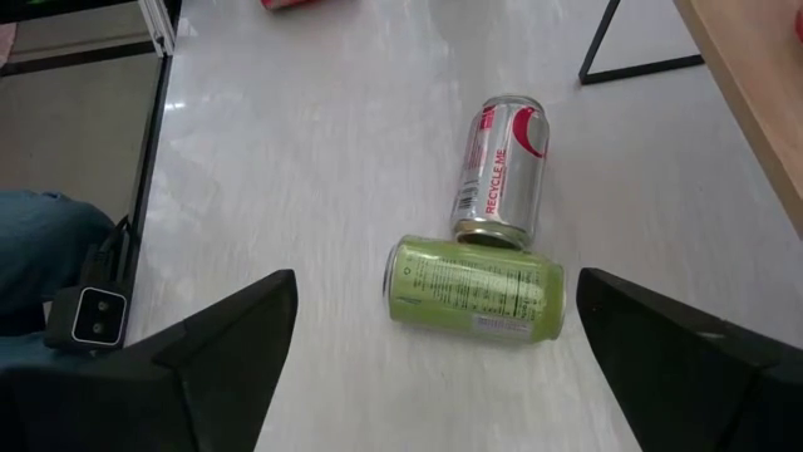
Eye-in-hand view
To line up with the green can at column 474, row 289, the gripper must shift right.
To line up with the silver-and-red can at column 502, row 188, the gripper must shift right.
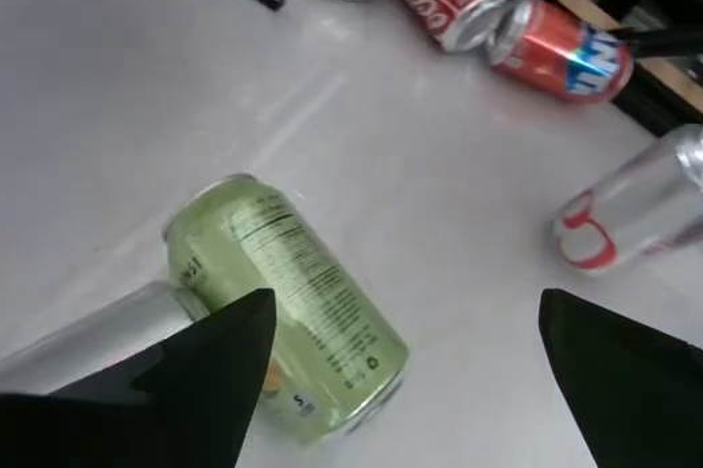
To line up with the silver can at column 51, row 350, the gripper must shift left.
